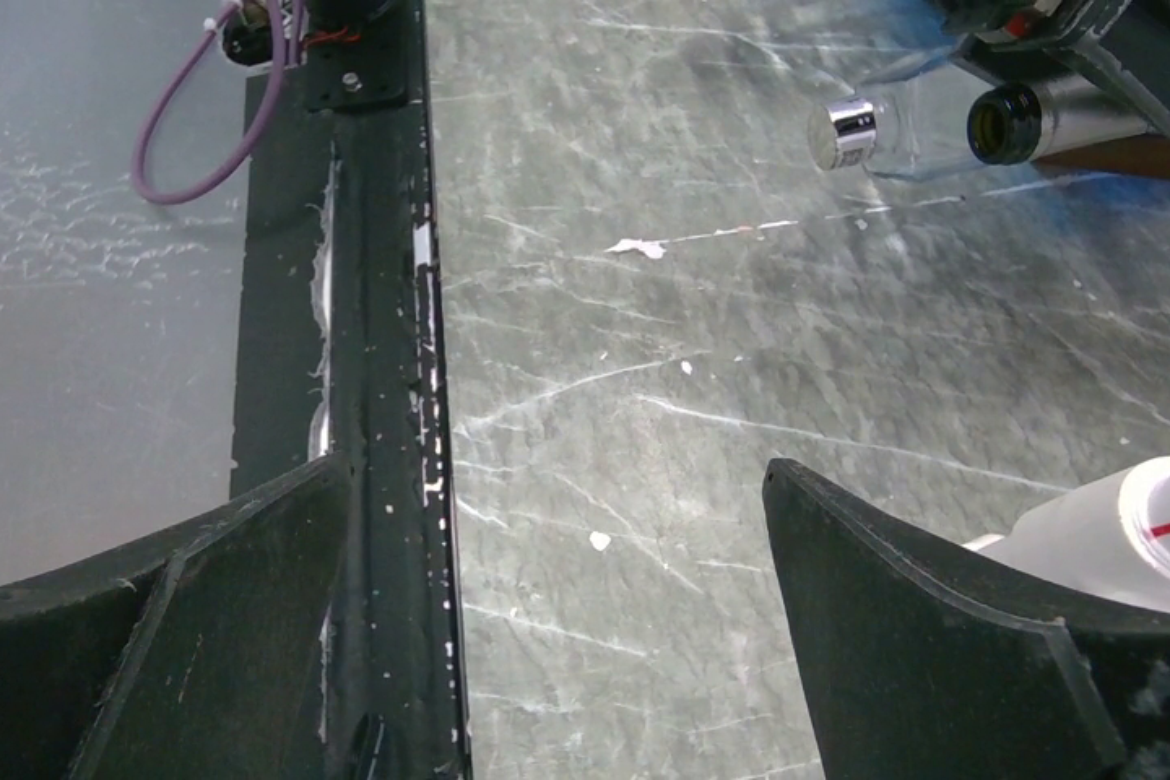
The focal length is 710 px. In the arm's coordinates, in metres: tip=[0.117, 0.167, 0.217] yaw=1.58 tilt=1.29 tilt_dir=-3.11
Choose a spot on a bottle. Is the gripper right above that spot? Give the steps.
Bottle: pixel (891, 129)
Where the gripper would land: (607, 602)
Offset right in the image ~ 0.147 m
Offset up in the image ~ 0.214 m
Image right, in the arm's axes = (cos(yaw), sin(yaw)) = (cos(1.58), sin(1.58)) = (-0.009, 1.000)
Image up, in the arm's axes = (-sin(yaw), cos(yaw)) = (-1.000, -0.009)
Move = offset right * image right + offset up * image up = 0.147 * (-0.009, 1.000) + 0.214 * (-1.000, -0.009) = (-0.215, 0.145) m
New position = tip + move = (0.117, 0.167) + (-0.215, 0.145) = (-0.098, 0.312) m
Length of the move = sqrt((-0.215)**2 + 0.145**2) = 0.259 m
Lined up (within 0.02 m)? 0.259 >= 0.02, so no
